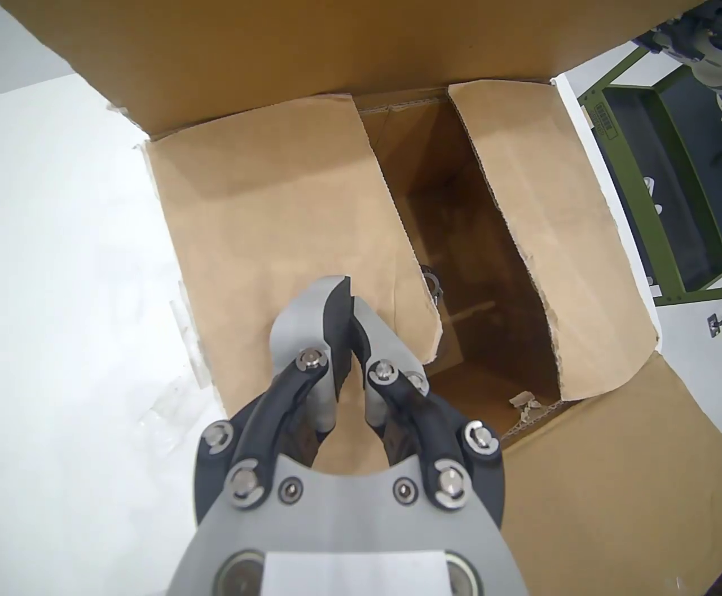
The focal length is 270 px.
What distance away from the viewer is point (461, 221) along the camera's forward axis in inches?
14.15

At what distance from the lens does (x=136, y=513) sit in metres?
0.249

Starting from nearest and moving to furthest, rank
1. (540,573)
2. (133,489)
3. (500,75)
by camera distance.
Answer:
(540,573) → (500,75) → (133,489)

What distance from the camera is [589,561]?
0.138 metres

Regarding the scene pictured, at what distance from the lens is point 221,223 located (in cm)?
14.5

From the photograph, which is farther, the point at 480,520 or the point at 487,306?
the point at 487,306

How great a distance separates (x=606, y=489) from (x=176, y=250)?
0.942ft

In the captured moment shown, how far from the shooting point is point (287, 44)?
0.111 metres

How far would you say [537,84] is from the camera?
0.202 metres

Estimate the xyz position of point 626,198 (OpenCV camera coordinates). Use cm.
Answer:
(83.5, -31.1, 75.8)

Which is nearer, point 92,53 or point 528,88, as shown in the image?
point 92,53

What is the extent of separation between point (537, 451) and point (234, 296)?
19.5 cm

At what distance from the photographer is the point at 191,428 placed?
271 mm

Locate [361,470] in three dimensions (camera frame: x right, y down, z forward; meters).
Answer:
(0.005, 0.094, 0.147)

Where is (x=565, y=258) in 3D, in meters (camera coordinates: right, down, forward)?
(0.149, -0.030, 0.182)

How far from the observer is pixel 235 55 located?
0.353 feet

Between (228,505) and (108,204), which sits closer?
(228,505)

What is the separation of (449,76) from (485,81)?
0.123 ft

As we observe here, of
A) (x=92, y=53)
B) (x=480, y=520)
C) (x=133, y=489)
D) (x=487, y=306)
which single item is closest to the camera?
(x=480, y=520)

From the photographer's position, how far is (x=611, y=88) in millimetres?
705

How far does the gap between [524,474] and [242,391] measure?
0.165m

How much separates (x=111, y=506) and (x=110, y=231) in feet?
0.934

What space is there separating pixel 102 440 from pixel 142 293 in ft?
0.501
